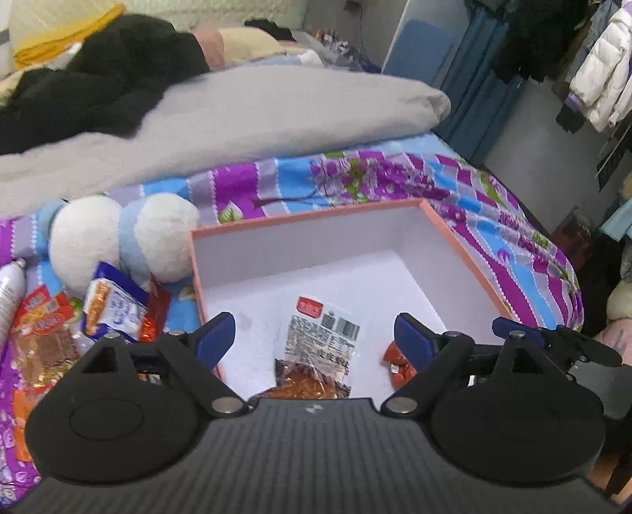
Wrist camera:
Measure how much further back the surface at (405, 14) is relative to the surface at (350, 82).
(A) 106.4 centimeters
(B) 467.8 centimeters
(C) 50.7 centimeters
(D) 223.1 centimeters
C
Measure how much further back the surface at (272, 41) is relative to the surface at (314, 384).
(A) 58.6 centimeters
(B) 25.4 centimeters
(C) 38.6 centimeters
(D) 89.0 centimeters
A
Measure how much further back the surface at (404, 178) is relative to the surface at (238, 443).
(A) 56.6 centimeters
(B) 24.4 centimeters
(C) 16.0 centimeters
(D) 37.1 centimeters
A
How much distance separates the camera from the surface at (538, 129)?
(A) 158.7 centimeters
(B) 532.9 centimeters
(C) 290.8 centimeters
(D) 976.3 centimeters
A
